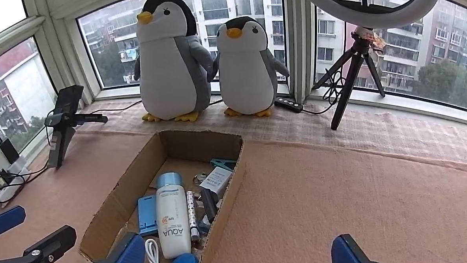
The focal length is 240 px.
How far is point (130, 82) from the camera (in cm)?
70.6
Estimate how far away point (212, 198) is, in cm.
33.6
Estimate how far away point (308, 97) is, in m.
0.556
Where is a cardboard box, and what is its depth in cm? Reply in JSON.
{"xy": [186, 154], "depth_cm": 43.7}
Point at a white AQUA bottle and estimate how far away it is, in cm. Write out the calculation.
Location: (171, 205)
Edge pixels: (156, 217), (187, 213)
Span in pixels = √((187 - 156)² + (217 - 213)²) = 31 px
Actual span ≈ 4.4 cm
Distance = focal length · actual span / span in pixels = 240 · 4.4 / 31 = 34.1 cm
